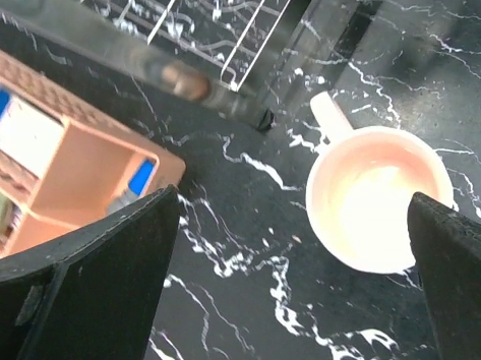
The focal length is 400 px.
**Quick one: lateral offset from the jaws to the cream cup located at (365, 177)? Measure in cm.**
Right by 5.8 cm

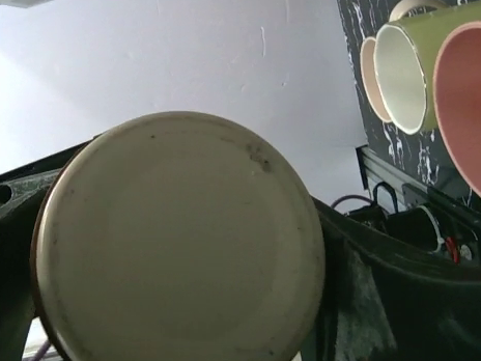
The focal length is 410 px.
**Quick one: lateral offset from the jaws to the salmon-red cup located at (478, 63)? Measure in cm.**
Right by 15.6 cm

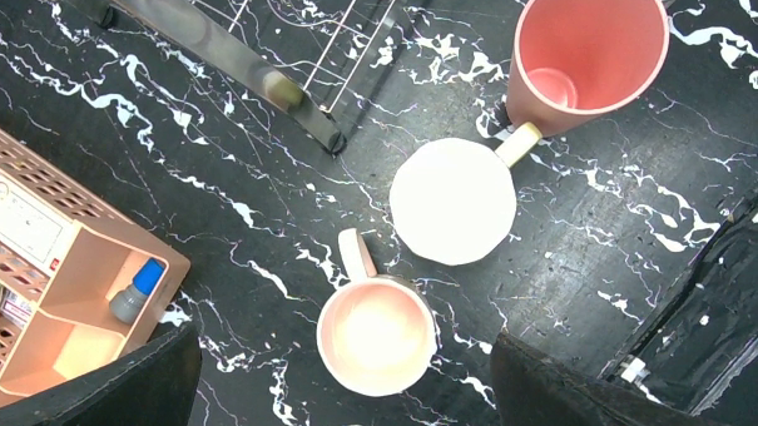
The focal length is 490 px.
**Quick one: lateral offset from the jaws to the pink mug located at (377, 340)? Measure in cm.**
Right by 2.8 cm

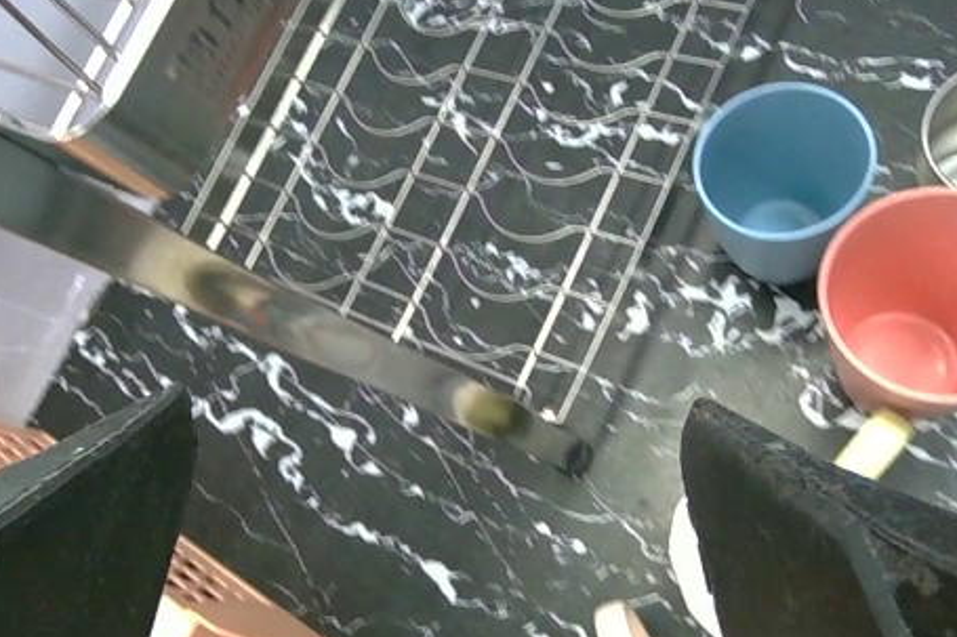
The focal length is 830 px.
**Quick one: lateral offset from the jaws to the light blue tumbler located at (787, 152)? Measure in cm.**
Right by 17.5 cm

